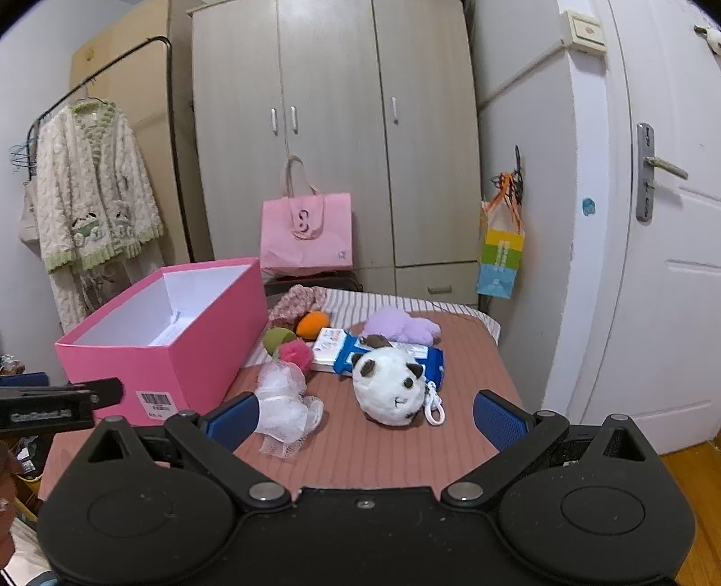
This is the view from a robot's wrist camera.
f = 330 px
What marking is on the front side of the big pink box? A white label with a barcode
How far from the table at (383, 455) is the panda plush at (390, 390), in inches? About 2.4 inches
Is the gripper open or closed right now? The gripper is open.
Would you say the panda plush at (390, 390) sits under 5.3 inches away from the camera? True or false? False
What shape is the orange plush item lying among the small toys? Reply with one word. Round
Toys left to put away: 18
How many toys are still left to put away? There are 18 toys left to put away.
